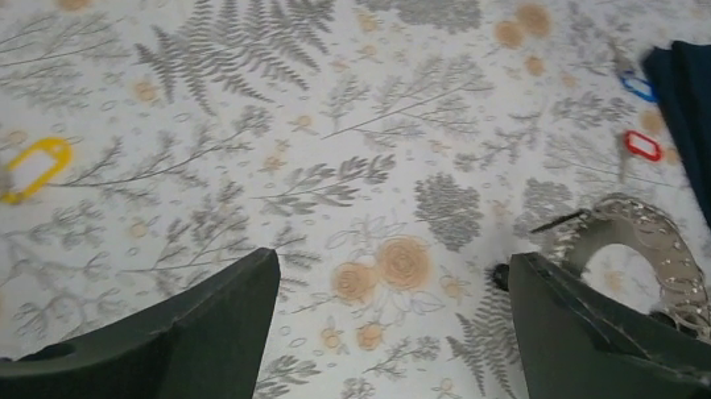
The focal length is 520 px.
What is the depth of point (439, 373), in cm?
35.9
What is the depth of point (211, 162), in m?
0.343
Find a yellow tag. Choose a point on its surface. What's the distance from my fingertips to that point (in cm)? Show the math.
Where the fingertips would meet: pixel (391, 263), depth ≈ 14.9 cm
Yellow tag: pixel (48, 156), depth ≈ 30.7 cm
Forward = object depth − fingertip depth = 30.7 − 14.9 = 15.8 cm
Right of the fingertips ≈ -21.2 cm
Down from the fingertips ≈ -4.5 cm
Total distance = √(forward² + right² + down²) = √(15.8² + (-21.2)² + (-4.5)²) = 26.8 cm
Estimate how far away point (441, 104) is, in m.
0.428
